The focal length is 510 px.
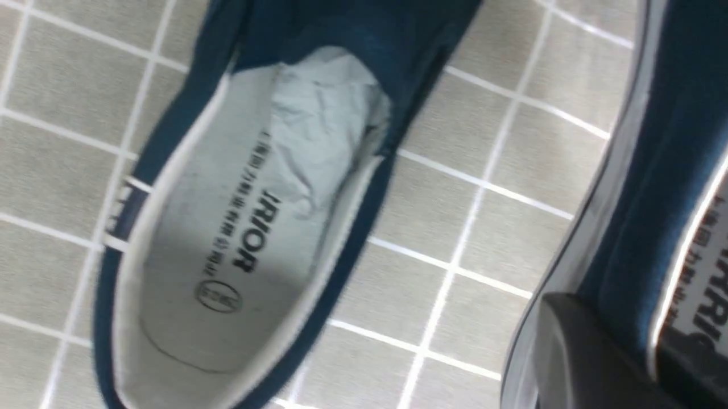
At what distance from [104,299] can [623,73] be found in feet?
0.695

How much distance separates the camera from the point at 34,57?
0.196m

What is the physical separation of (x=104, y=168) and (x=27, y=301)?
0.063 metres

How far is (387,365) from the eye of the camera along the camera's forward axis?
223 millimetres

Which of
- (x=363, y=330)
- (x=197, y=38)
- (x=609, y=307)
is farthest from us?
(x=363, y=330)

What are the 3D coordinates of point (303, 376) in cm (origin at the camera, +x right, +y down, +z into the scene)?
(-2.6, 7.2, 22.0)

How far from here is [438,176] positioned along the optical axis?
8.45 inches

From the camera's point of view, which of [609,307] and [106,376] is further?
[106,376]

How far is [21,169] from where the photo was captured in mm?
201

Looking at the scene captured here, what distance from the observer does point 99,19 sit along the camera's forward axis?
0.197m

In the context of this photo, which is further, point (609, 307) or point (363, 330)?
point (363, 330)

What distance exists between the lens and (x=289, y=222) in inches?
8.05

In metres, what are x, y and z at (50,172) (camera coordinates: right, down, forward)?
(-0.122, -0.014, 0.202)

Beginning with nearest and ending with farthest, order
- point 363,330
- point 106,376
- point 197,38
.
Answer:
point 106,376 < point 197,38 < point 363,330

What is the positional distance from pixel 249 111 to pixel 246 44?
0.036 metres

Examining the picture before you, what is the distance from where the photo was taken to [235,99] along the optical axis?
0.650 feet

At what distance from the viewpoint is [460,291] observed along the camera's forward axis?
0.221m

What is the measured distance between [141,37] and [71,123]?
0.142 feet

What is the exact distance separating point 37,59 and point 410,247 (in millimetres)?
163

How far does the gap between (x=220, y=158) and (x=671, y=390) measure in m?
0.164

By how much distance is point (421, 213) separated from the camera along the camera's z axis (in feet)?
0.708

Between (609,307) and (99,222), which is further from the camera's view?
(99,222)

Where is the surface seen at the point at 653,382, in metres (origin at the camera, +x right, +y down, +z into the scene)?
(0.045, 0.027, 0.080)
